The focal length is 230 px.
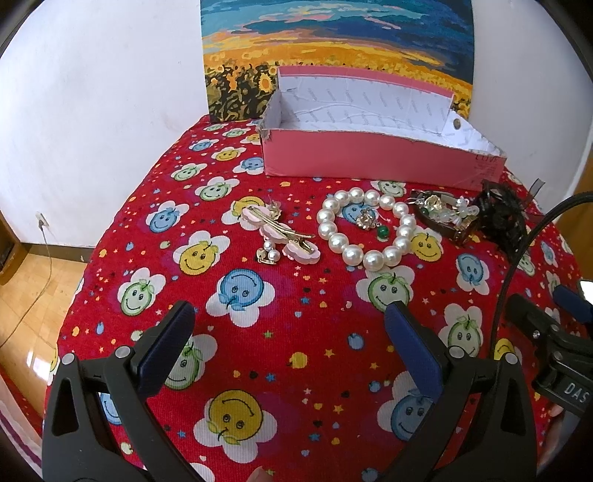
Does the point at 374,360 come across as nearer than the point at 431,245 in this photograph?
Yes

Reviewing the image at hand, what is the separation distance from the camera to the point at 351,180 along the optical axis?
0.668 ft

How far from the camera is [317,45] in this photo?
263 mm

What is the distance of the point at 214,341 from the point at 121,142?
0.571 m

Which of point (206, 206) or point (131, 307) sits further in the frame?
point (206, 206)

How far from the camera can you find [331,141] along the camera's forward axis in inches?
6.94

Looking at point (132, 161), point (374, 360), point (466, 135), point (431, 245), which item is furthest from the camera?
point (132, 161)

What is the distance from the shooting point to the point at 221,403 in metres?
0.086

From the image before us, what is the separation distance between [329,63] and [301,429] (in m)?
0.422

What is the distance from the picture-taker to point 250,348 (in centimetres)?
10.7

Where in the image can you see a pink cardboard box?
[371,156]

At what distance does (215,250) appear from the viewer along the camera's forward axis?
0.504 ft

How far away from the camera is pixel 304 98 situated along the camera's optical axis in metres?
0.290

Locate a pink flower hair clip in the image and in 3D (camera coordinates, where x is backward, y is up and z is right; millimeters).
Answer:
[282, 232], at (-151, 3, -5)

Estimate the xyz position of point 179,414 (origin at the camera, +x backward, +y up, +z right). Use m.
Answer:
(-0.079, -0.089, -0.056)

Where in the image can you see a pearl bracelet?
[367, 230]

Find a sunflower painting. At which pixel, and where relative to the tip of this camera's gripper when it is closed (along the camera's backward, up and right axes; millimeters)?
[334,48], offset (-134, 331, 70)

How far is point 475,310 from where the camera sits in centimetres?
10.6

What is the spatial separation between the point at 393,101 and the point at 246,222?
0.952 ft

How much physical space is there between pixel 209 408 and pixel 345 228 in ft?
0.476

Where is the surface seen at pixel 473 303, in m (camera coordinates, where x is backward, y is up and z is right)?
(-0.110, -0.044, 0.121)
